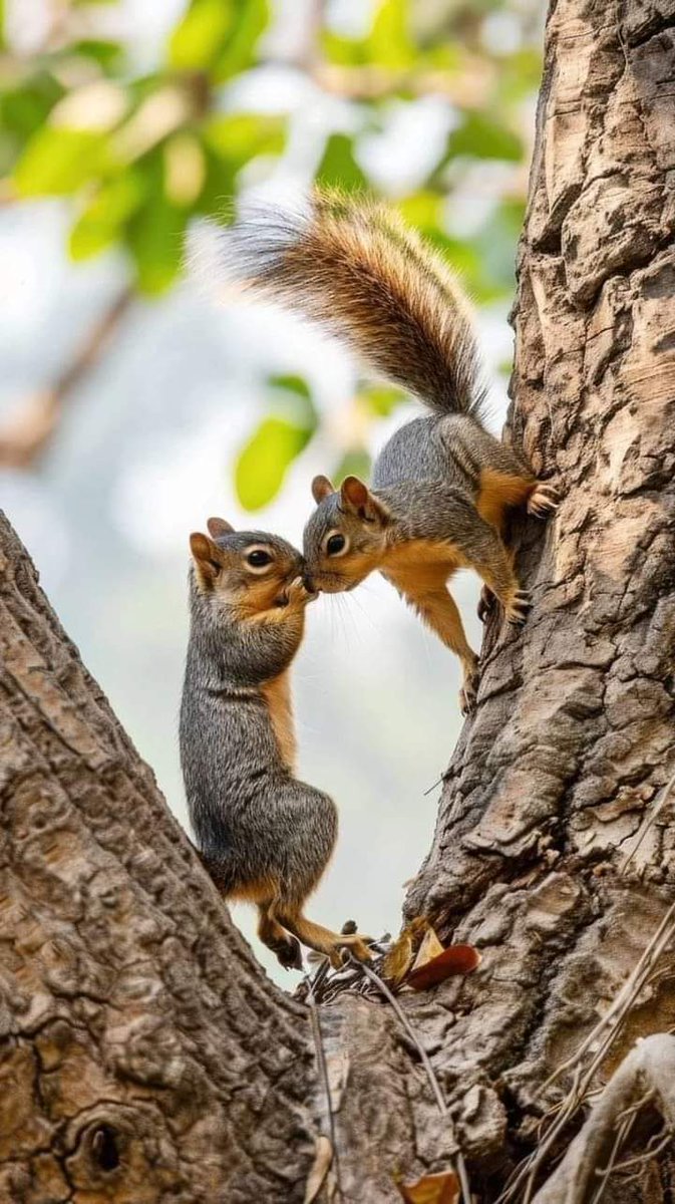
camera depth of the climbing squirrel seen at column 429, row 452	110.6 centimeters
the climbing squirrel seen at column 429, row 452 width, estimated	9.6 centimeters
